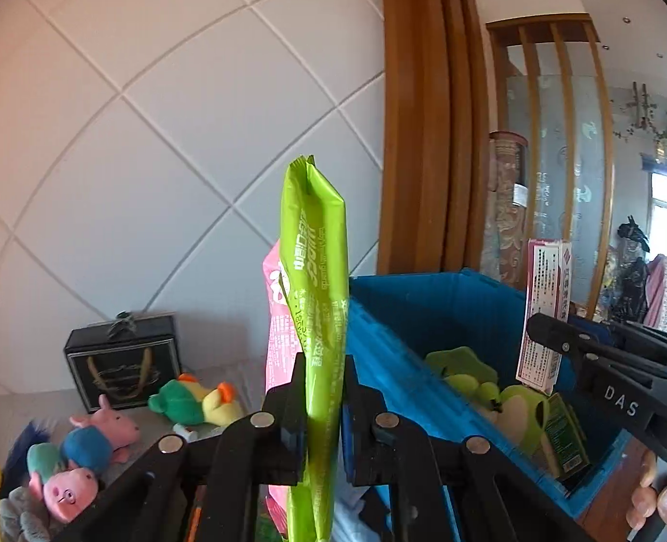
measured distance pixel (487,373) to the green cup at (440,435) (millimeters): Can't see any green cup.
pixel (425,310) distance from lens (millimeters): 636
pixel (110,374) distance from viewpoint (millimeters): 455
the blue crate at (443,308) camera distance (millimeters): 655
